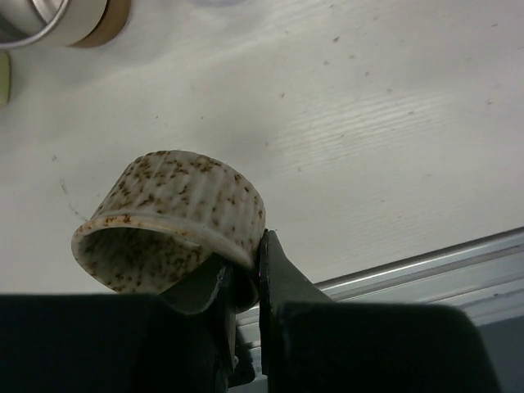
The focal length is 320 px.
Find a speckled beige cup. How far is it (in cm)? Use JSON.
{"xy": [178, 208], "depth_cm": 10.4}
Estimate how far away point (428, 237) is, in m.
0.269
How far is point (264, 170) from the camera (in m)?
0.244
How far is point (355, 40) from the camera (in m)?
0.212
